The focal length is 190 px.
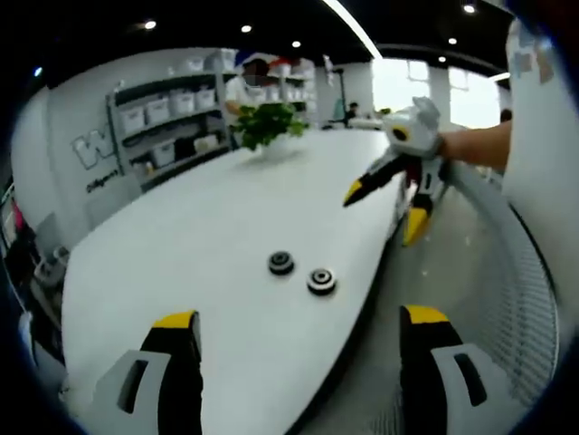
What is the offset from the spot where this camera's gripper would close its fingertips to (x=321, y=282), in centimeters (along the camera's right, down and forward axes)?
(3.3, 2.4, 14.7)

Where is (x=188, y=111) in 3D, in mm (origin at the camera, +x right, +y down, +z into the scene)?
(-1248, -1298, 1713)

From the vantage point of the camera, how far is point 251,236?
0.408 meters

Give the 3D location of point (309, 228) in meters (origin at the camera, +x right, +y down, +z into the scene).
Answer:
(0.029, 0.011, 0.403)

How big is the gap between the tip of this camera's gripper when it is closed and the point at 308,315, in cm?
14.1

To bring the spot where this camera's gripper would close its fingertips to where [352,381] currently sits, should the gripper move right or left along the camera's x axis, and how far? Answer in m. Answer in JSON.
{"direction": "right", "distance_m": 0.066}

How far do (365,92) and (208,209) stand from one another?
4.913 meters

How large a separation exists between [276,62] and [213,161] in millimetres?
3071

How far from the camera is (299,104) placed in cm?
343.6

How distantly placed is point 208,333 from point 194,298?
0.078 m

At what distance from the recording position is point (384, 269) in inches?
12.17

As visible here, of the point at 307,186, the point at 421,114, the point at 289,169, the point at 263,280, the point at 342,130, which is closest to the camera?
the point at 421,114

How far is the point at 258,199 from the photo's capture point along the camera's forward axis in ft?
1.822

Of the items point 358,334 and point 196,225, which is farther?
point 196,225

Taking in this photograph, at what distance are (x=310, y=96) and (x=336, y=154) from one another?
144.42 inches

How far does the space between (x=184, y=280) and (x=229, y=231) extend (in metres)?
0.162

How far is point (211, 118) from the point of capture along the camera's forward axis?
2406 millimetres

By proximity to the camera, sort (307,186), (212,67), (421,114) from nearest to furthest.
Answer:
1. (421,114)
2. (307,186)
3. (212,67)

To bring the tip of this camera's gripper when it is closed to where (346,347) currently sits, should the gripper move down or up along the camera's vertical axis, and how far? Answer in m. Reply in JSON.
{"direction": "down", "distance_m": 0.100}

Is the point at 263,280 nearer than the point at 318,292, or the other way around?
the point at 318,292

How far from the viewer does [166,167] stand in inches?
69.33

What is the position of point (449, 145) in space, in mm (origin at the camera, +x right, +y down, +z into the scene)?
(228, -116, 202)

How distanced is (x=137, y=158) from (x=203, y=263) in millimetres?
2517

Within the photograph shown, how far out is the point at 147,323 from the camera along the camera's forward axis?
0.228 metres

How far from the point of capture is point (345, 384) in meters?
0.171

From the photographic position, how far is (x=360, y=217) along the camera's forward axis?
16.39 inches

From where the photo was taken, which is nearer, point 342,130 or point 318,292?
point 318,292
